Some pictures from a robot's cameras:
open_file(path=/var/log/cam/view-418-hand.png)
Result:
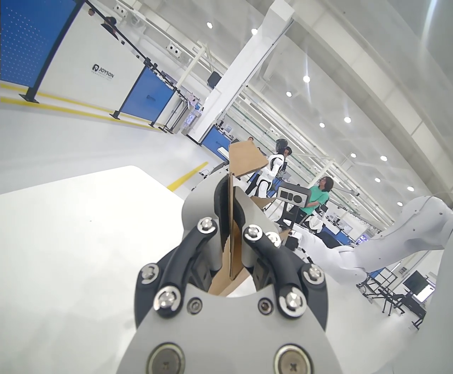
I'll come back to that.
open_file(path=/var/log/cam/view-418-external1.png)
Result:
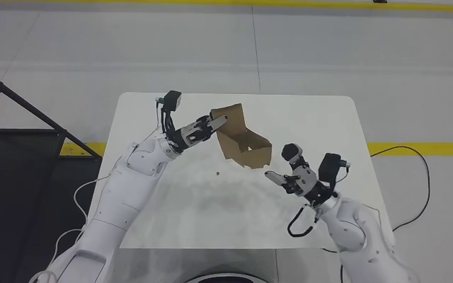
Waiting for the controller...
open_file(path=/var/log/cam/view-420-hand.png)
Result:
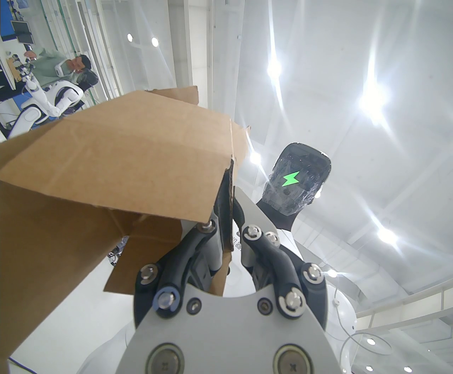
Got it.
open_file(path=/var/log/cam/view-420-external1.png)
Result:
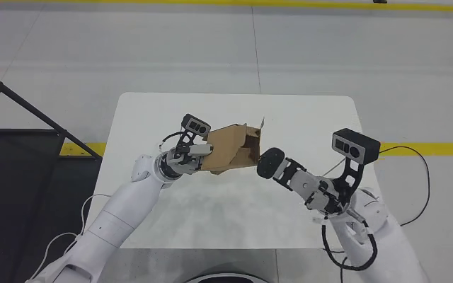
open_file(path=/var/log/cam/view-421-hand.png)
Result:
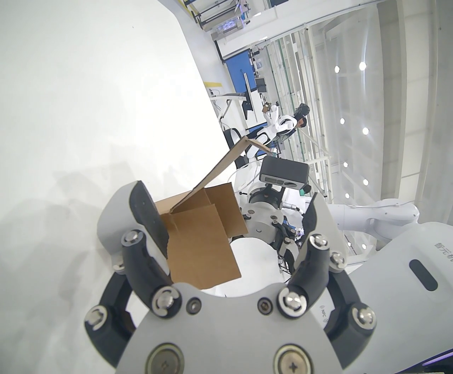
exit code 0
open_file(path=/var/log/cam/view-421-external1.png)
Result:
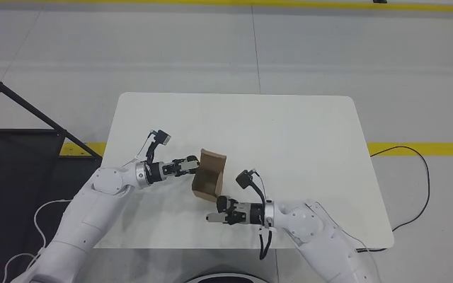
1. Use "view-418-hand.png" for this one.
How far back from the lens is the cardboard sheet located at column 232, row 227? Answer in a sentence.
Its depth is about 11.5 cm.
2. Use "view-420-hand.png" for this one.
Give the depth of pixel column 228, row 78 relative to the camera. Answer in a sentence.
It's roughly 465.1 cm from the lens.
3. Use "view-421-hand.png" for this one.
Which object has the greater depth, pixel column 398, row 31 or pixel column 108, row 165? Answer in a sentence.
The more distant is pixel column 398, row 31.
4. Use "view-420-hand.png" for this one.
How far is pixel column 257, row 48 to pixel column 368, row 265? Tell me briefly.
approx 626.8 cm
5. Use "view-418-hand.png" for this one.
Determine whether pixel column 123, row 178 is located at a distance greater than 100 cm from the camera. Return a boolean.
false
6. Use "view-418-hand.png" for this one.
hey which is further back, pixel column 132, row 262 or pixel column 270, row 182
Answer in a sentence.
Pixel column 270, row 182 is further.
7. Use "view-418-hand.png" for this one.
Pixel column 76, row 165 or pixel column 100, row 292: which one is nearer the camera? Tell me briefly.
Closer: pixel column 100, row 292
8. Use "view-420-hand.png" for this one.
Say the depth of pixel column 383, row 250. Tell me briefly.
402.1 cm or so.
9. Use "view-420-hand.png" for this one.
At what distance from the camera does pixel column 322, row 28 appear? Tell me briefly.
291.6 cm from the camera.
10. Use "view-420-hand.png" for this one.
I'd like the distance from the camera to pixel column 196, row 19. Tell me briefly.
Roughly 378.4 cm from the viewpoint.
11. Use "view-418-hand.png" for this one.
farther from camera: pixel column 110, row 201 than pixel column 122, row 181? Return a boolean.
false
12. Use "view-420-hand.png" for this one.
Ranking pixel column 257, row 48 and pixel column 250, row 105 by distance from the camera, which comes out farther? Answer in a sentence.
That's pixel column 250, row 105.
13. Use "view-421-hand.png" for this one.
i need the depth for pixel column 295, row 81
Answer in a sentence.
That's 558.3 cm.
